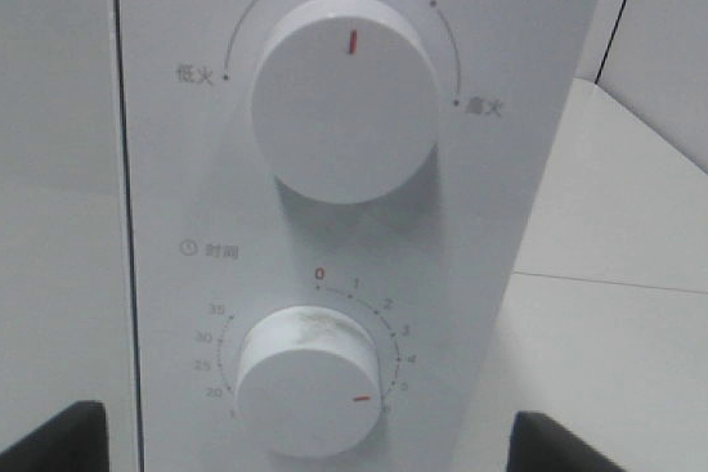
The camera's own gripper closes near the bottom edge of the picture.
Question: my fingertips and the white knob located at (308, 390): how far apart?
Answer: I'd put it at 3.5 centimetres.

